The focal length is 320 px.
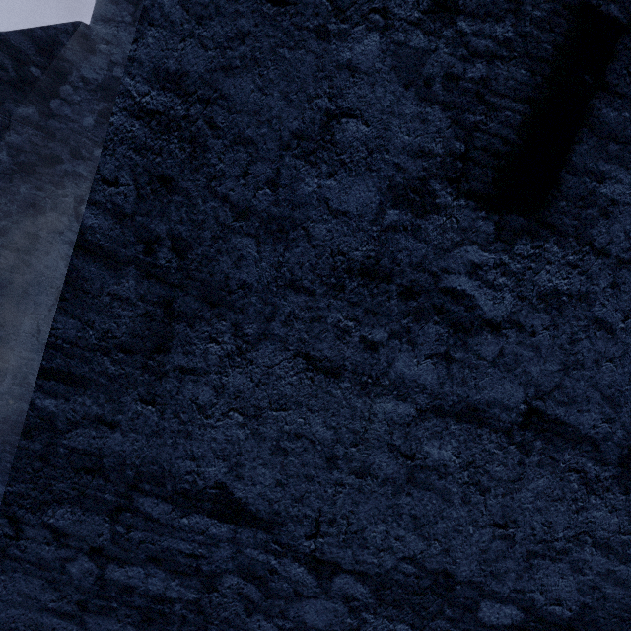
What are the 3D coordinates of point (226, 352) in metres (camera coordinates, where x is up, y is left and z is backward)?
(-0.17, 0.41, -1.44)

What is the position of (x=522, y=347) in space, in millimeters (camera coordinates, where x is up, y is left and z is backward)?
(-145, -933, -1425)

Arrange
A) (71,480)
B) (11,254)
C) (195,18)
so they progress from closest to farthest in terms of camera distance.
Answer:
(195,18)
(71,480)
(11,254)

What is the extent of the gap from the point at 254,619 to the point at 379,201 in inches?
83.8

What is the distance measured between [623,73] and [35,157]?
5180 millimetres

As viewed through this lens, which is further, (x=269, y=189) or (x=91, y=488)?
(x=91, y=488)

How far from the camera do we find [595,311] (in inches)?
55.2

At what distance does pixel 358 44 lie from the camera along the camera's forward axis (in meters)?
1.28

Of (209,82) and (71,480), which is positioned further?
(71,480)

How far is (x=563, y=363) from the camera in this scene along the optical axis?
56.4 inches

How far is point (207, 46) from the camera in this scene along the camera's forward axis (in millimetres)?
1287

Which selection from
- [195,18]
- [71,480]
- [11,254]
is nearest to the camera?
[195,18]

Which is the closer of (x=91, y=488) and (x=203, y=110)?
(x=203, y=110)

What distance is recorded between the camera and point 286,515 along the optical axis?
1.53 m

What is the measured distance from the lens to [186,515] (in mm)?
1536

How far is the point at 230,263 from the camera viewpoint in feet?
4.56

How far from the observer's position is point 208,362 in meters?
1.44

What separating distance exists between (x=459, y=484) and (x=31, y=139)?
208 inches

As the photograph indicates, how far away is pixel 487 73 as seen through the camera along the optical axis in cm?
129

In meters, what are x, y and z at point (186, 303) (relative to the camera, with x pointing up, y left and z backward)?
(0.06, 0.58, -1.41)

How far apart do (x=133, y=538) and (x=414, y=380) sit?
5.17 ft

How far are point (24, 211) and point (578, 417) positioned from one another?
18.0 feet

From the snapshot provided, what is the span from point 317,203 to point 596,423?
1629mm
